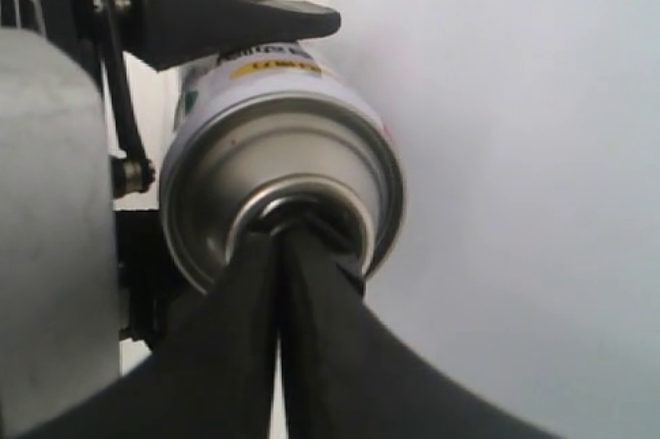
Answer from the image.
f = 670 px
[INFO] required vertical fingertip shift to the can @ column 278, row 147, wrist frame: up by 2.0cm
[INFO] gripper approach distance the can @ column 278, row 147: 3.1cm
